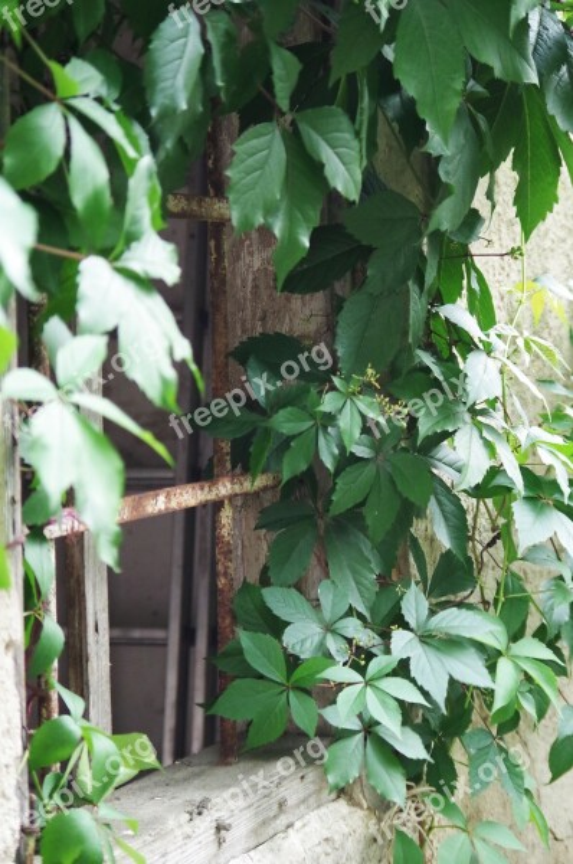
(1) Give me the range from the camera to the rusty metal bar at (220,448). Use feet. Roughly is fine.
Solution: 6 feet
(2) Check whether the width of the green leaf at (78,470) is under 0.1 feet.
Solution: no
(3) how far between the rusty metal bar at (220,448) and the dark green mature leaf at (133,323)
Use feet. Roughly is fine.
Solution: 2 feet
